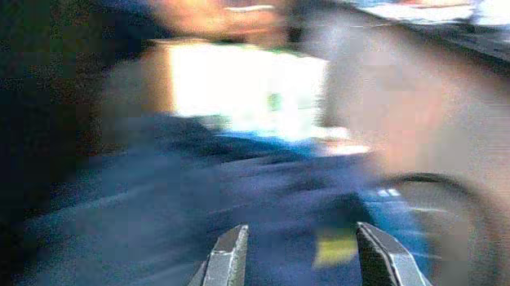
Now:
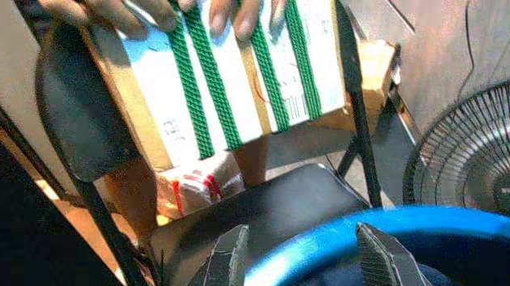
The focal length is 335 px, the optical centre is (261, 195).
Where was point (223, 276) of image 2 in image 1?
on the gripper
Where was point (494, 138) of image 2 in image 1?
[425, 214]
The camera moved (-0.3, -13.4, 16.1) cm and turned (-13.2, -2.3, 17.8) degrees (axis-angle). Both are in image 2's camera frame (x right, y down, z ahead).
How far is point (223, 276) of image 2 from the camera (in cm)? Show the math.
In image 1: it moves with the camera, so can't triangulate
Estimated depth ~ 8.1 cm
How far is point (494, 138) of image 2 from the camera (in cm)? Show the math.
In image 1: (425, 214)
Lens distortion: small
Corrected for the turn = (425, 214) rotated by (13.2, 2.3, -17.8) degrees = (433, 81)
Parallax in x = 433 - 494 = -61 px
Pixels from centre = 433 - 261 = 172 px
Depth = (focal length * move right - pixels from centre * move ahead) / parallax = (335 * (-0.3) - 172 * 16.1) / (-61) = (-100.5 - 2769.2) / (-61) = -2869.7 / (-61) = 47.0 cm
